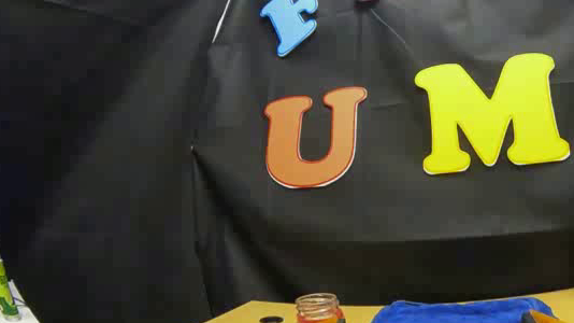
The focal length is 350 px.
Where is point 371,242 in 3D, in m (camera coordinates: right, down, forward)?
(0.190, 0.215, 0.763)

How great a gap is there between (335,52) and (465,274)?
74.6 centimetres

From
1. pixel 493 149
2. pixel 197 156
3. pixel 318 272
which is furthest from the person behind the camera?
pixel 197 156

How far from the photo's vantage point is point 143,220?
94.8 cm

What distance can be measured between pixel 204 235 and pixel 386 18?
0.882 metres

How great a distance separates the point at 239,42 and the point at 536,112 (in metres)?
0.962

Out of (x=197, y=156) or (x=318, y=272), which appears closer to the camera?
(x=318, y=272)

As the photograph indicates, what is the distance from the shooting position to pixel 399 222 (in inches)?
28.95

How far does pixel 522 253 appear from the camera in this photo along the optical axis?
0.581 m

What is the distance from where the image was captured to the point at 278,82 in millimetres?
1010

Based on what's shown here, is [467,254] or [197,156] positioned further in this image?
[197,156]

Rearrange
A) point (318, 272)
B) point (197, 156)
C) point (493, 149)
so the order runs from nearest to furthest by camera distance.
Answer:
point (493, 149)
point (318, 272)
point (197, 156)

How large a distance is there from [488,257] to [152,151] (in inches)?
38.59

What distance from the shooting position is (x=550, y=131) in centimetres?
57.6

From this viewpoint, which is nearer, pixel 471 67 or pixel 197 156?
pixel 471 67

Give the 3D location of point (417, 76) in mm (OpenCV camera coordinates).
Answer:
(303, -239, 770)

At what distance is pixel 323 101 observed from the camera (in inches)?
36.03

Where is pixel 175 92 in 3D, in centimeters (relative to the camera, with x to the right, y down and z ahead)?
(-39.5, -25.4, 110.5)

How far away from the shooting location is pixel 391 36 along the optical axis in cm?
83.5

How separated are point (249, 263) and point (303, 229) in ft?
0.745

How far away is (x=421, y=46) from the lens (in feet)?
2.546

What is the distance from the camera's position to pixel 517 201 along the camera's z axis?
1.968 feet

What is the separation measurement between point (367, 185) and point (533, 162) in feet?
1.288
